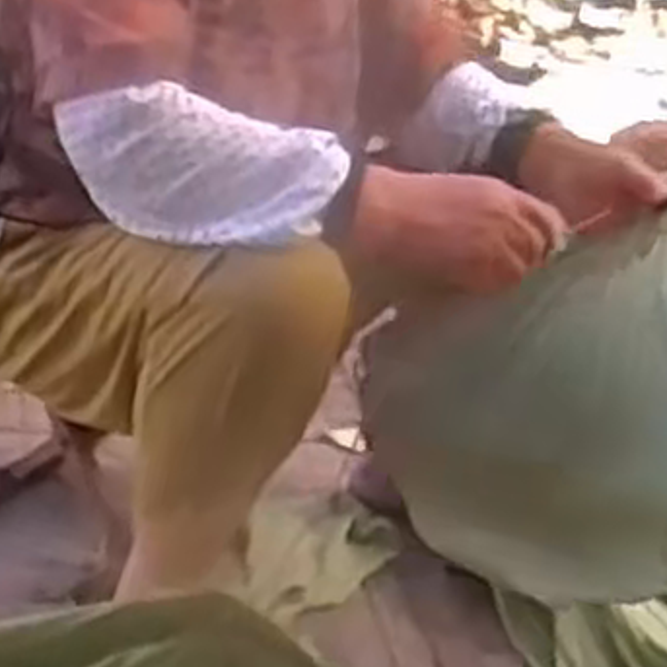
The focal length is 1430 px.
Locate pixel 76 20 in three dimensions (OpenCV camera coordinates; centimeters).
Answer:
(-20.2, -24.4, 114.6)

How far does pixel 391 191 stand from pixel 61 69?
0.282 m

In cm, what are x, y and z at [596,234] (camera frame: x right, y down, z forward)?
(24.9, -9.3, 137.7)

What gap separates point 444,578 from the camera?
62.45 inches

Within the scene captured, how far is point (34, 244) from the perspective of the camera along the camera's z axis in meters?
1.280

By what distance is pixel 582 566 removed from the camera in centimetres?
121.4

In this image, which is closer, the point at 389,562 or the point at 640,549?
the point at 640,549

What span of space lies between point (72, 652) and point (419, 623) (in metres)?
0.563

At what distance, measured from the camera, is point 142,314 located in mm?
1186

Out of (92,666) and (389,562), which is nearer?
(92,666)

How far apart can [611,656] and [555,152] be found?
1.635 ft

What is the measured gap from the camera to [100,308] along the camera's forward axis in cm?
121.6

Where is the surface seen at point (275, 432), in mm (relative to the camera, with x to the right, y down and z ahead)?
(-48, 82, 1181)

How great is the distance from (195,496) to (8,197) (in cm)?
33.4

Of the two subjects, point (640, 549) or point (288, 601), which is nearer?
point (640, 549)

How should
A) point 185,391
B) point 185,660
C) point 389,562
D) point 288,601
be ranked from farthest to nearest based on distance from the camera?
1. point 389,562
2. point 288,601
3. point 185,391
4. point 185,660

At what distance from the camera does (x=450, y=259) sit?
1.174m

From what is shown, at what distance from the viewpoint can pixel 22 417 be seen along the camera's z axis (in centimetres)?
184.9

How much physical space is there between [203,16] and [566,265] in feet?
1.419

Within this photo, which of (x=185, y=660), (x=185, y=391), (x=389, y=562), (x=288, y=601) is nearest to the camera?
(x=185, y=660)

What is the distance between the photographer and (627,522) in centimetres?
116.4

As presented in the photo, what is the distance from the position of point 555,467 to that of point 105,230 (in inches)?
16.82

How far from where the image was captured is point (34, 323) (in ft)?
4.164
